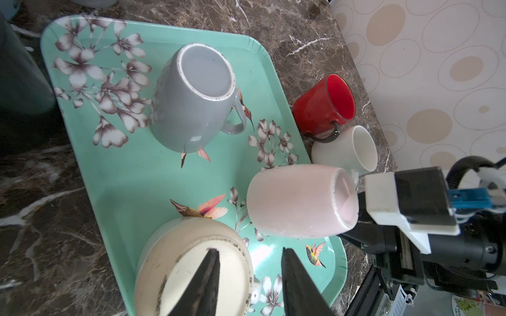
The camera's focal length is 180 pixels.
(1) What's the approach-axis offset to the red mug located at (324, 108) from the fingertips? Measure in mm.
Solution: 245 mm
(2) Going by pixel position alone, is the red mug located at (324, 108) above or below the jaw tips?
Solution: above
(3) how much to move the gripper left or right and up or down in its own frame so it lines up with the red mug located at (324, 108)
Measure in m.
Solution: 0.126 m to the right; 0.022 m up
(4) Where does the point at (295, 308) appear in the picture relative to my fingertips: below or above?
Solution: below
